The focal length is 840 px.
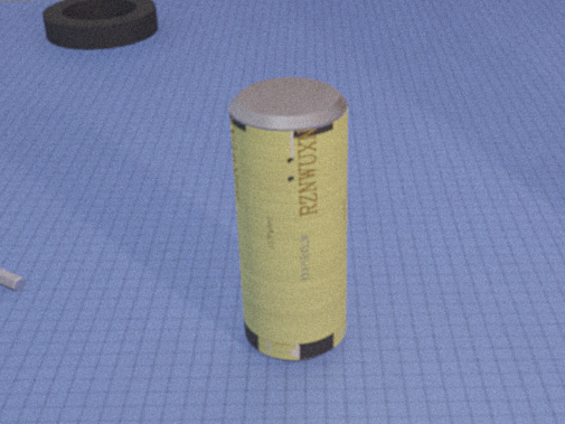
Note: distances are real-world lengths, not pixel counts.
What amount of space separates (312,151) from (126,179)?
267 mm

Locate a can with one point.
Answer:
(291, 215)

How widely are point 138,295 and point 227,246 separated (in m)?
0.068

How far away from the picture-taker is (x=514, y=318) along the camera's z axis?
0.445m

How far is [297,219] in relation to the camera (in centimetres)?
37.4

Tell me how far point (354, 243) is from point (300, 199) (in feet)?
0.496

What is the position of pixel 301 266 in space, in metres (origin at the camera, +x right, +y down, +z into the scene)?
(0.009, 0.025, 0.387)

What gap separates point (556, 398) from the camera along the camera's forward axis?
39.1cm

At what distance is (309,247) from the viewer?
1.255ft

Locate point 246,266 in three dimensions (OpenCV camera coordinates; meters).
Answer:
(-0.017, 0.026, 0.401)

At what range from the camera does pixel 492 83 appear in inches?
28.75

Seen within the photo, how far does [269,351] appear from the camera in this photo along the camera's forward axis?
41.7cm

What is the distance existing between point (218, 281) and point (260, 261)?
0.322ft

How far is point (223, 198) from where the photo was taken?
22.34 inches

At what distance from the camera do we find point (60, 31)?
833mm
